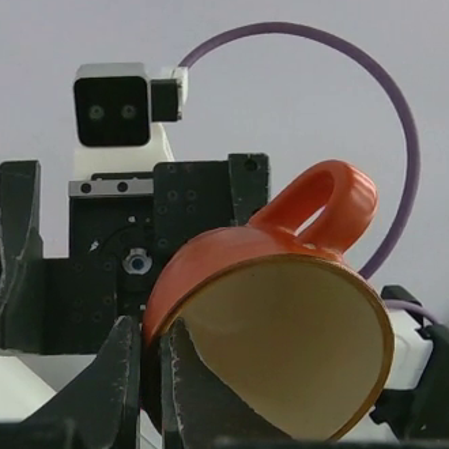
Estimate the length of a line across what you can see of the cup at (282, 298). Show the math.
Actual span: about 5.8 cm
Opposite edges: (150, 296), (382, 301)
Span in pixels = sqrt((382 - 150)^2 + (301 - 296)^2) = 232 px
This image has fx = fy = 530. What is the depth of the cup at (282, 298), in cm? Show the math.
Distance = focal length * actual span / span in pixels = 530 * 5.8 / 232 = 13.2 cm
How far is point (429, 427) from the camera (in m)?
0.442
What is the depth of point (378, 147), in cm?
71.3
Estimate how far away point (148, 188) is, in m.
0.289
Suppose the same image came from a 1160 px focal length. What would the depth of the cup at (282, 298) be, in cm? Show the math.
Distance = focal length * actual span / span in pixels = 1160 * 5.8 / 232 = 29.0 cm
